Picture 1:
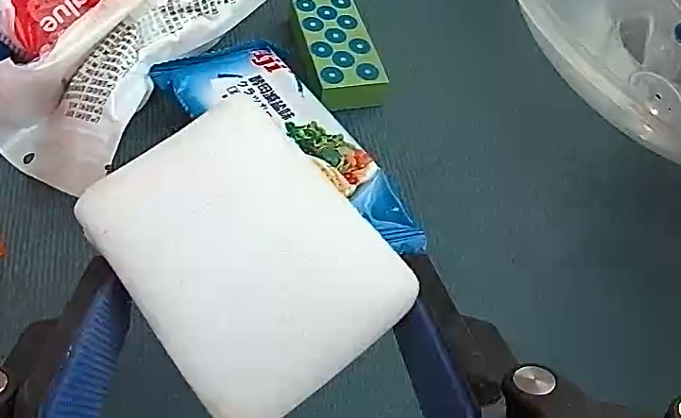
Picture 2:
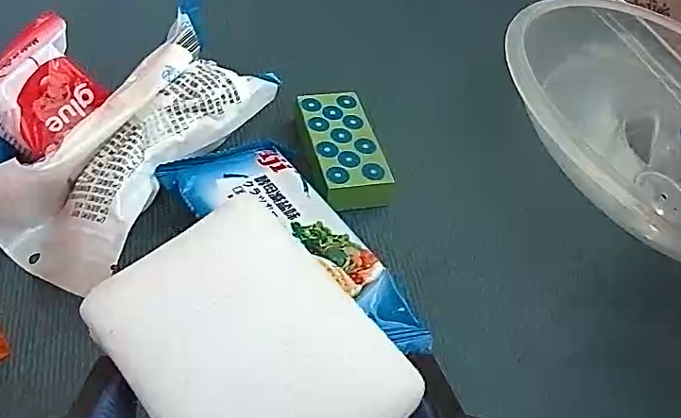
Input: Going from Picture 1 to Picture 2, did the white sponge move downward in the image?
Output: Yes
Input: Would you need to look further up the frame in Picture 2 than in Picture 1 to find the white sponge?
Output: No
